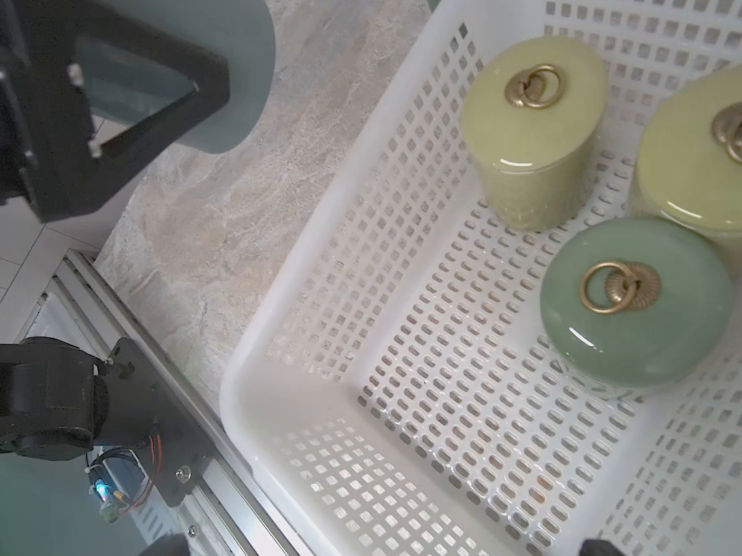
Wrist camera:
A card covers exactly one half of the image, left or right. Which half must it be if the green jar at (637, 288) is showing?
=> Left.
Reading the photo as a north-up map, which of the green canister at (537, 96) or the green jar at (637, 288) would you reach first when walking in from its southern edge?
=> The green jar.
